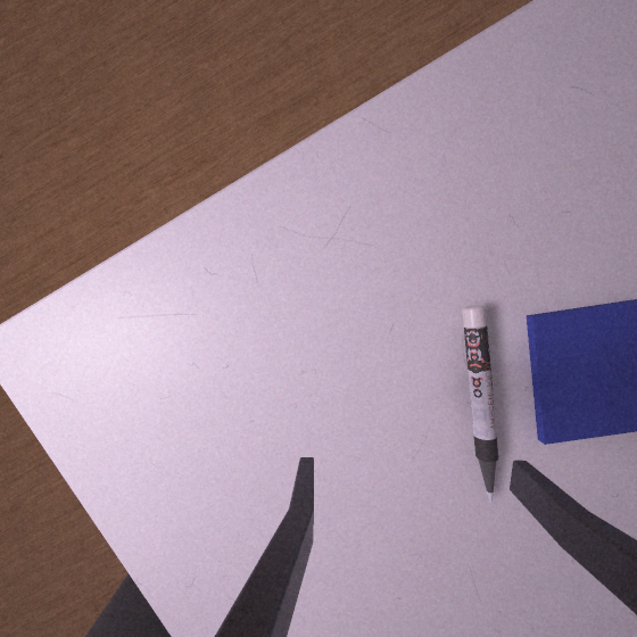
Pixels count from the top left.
(1) What's the distance from my viewpoint to the marker near x=481, y=393?
Solution: 176 millimetres.
(2) Between the spot at x=59, y=586 and the tile near x=584, y=371, how far is it?
Solution: 1870 millimetres.
(3) Depth to the spot at x=61, y=55, please.
Solution: 1036 millimetres.
(4) Please report the distance between the lens and the tile near x=584, y=371.
Solution: 181 millimetres.
